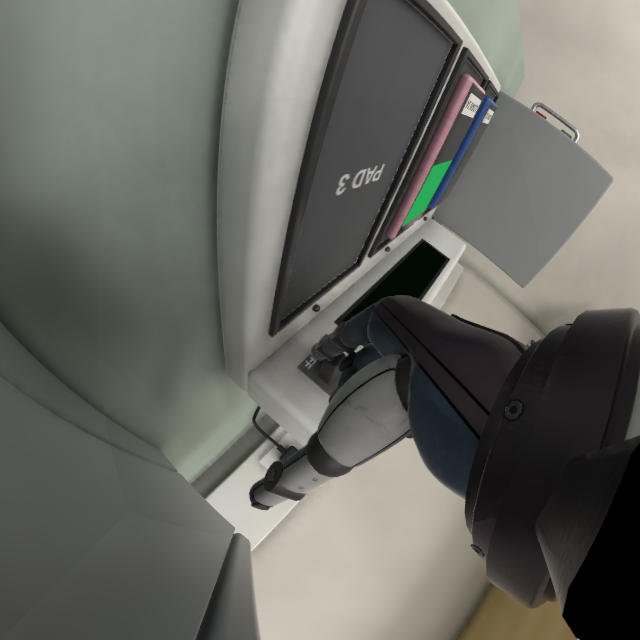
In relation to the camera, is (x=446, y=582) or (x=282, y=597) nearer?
(x=282, y=597)

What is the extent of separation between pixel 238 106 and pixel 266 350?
5.81 inches

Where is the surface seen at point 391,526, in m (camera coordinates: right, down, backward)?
(0.144, 0.416, -0.453)

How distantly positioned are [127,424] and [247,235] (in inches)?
5.87

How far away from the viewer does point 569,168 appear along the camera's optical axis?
0.27 metres

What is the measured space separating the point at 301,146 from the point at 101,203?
0.07 metres

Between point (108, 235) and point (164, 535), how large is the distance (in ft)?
0.33

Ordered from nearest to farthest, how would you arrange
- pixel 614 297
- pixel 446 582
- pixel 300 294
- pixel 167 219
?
1. pixel 167 219
2. pixel 300 294
3. pixel 446 582
4. pixel 614 297

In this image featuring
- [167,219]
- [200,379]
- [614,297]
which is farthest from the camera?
[614,297]

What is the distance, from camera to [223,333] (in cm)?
17.6

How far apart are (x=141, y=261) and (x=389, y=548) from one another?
0.62 meters

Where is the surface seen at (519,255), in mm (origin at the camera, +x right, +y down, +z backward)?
(350, -113, -403)

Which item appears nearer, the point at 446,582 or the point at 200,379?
the point at 200,379

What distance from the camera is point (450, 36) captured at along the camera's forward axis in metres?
0.07

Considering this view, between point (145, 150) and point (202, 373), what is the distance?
0.17m

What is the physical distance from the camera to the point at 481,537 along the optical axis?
3.4cm

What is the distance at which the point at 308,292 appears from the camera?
0.18 metres

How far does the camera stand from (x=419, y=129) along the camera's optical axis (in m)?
0.13

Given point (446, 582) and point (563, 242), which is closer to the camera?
point (563, 242)

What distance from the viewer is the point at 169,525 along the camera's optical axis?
0.250ft

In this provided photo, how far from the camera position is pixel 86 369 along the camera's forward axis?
0.10m

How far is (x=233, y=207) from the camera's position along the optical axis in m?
0.09

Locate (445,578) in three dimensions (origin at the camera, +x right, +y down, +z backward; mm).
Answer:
(272, 559, -387)
